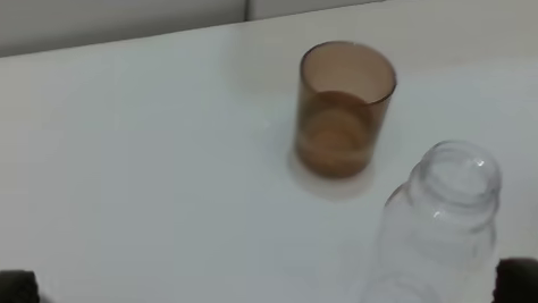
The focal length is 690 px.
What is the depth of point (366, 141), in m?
0.484
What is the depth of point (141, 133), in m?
0.523
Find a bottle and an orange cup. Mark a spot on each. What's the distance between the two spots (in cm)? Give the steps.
Bottle: pixel (434, 254), depth ~ 35.3 cm
Orange cup: pixel (345, 111), depth ~ 45.9 cm
Difference across the image ~ 8.0 cm
Depth difference = 45.9 - 35.3 = 10.6 cm
Total distance = sqrt(difference across the image**2 + depth difference**2) = sqrt(8.0**2 + 10.6**2) = 13.3 cm
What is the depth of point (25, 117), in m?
0.524
